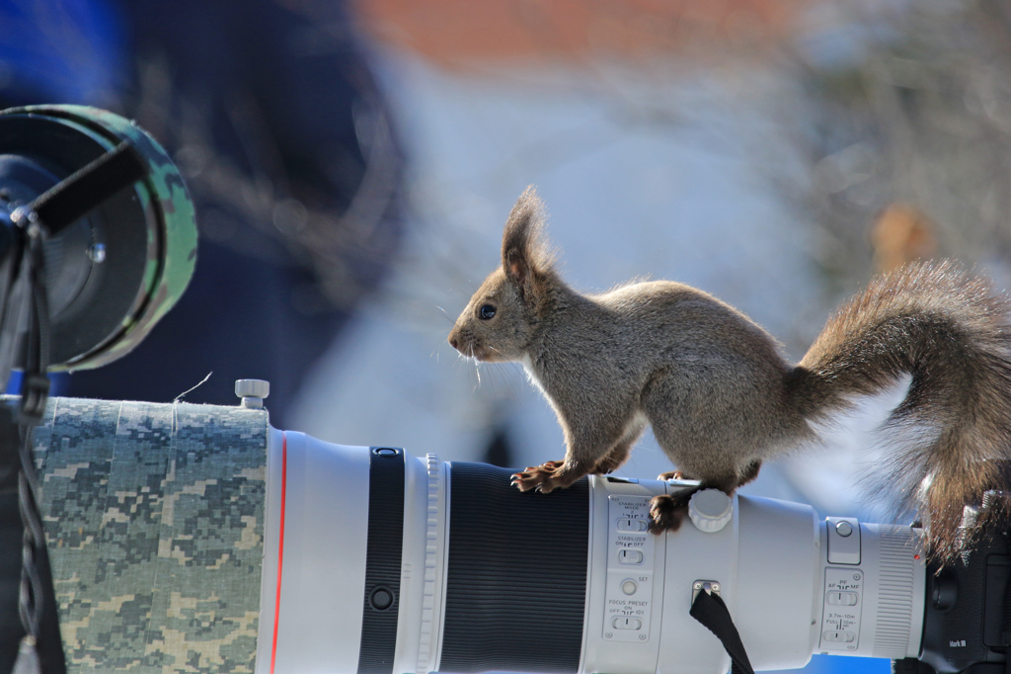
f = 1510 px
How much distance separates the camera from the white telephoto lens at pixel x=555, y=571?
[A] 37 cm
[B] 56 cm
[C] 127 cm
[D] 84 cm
[D] 84 cm
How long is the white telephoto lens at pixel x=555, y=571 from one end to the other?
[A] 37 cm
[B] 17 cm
[A] 37 cm
